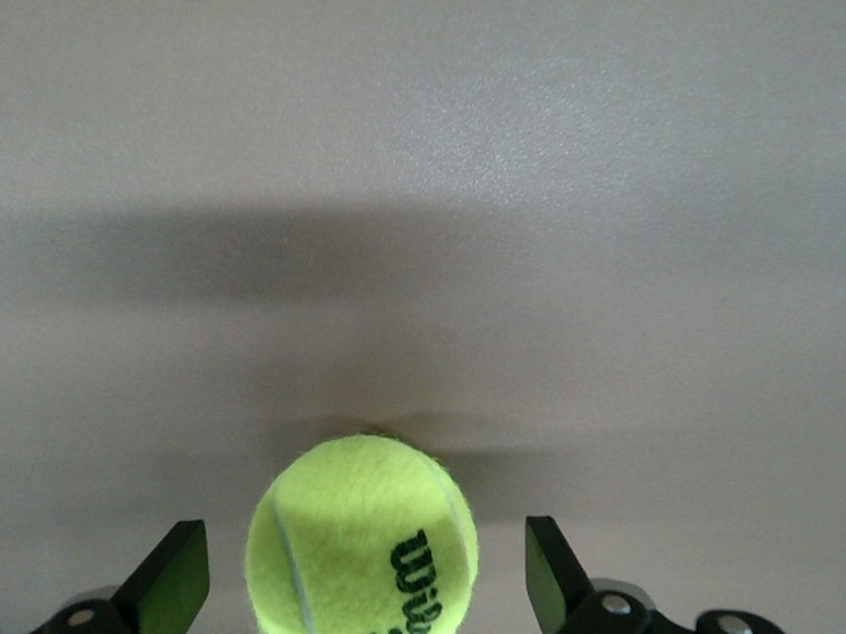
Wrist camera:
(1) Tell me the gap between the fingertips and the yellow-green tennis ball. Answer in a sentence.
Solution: The separation between the fingertips and the yellow-green tennis ball measures 1 inch.
